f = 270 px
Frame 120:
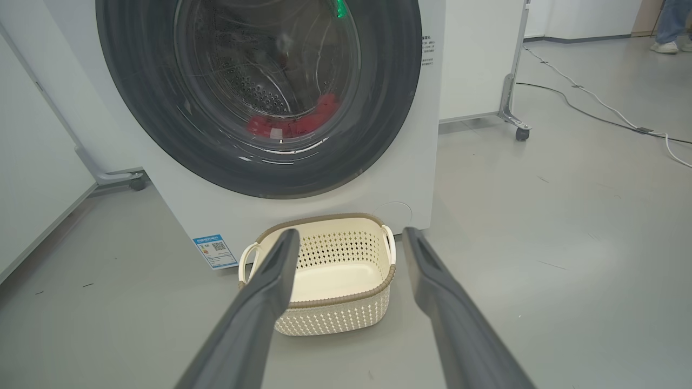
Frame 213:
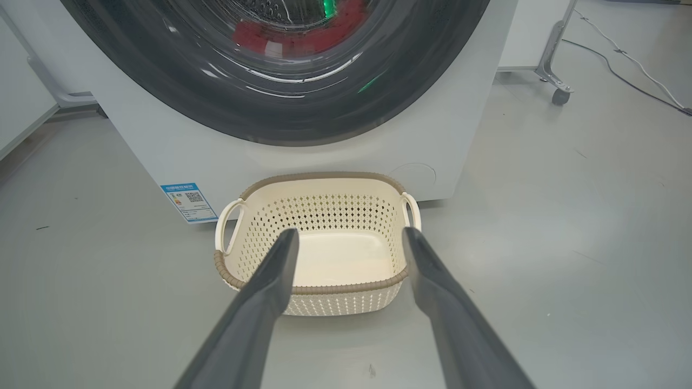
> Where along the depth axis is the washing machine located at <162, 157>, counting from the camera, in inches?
16.8 inches or so.
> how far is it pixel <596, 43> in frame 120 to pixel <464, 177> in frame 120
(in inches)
My estimate is 118.2 inches.
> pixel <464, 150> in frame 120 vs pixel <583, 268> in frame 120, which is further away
Looks like pixel <464, 150> in frame 120.
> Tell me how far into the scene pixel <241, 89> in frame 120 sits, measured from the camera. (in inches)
The camera is 19.6 inches from pixel <241, 89> in frame 120.
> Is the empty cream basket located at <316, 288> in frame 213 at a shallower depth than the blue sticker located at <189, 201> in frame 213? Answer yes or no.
yes
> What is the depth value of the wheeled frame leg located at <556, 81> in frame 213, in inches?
Approximately 36.5 inches.
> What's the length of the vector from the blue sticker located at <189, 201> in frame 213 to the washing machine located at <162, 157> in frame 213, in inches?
That's roughly 4.1 inches.
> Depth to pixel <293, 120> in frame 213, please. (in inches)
Looks like 14.3 inches.
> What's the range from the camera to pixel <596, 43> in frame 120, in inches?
Roughly 96.8 inches from the viewpoint.
